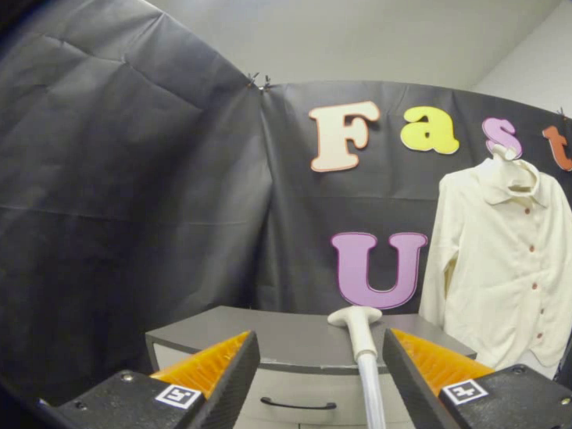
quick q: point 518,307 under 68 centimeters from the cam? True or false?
true
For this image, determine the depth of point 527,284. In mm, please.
roughly 339 millimeters
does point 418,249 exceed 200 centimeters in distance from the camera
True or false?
false
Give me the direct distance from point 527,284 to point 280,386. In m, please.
roughly 0.538 meters
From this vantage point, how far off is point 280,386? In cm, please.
roughly 28.2 centimeters
